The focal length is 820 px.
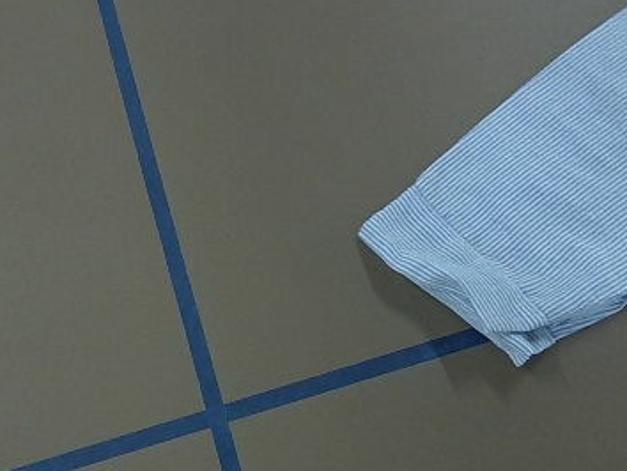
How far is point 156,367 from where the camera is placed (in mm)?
448

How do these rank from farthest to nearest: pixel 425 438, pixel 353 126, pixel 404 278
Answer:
1. pixel 353 126
2. pixel 404 278
3. pixel 425 438

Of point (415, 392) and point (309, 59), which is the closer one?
point (415, 392)

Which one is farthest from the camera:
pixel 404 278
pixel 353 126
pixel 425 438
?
pixel 353 126

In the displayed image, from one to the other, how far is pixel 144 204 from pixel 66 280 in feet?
0.206

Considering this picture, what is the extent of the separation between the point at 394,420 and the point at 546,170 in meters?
0.164

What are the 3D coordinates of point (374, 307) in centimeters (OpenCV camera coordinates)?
(3.3, 3.9, 45.2)

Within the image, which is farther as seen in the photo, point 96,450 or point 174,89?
point 174,89

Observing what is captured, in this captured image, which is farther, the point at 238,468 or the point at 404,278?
the point at 404,278

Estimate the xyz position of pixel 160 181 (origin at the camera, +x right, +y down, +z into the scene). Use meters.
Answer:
(-0.090, -0.032, 0.485)

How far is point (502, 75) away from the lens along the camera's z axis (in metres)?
0.494

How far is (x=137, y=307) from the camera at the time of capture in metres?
0.460

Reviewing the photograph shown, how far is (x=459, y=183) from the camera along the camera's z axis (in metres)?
0.469

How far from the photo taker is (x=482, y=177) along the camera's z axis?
18.48 inches

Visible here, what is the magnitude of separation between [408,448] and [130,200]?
21.2cm

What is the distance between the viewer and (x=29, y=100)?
1.666ft

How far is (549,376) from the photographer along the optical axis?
0.434m

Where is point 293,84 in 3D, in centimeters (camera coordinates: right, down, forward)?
(-1.2, -9.0, 50.0)

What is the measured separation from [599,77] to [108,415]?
1.105 feet

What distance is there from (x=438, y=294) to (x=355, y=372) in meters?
0.061

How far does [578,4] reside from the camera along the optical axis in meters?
0.506

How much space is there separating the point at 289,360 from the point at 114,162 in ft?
0.526

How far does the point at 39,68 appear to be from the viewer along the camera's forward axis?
0.515 metres
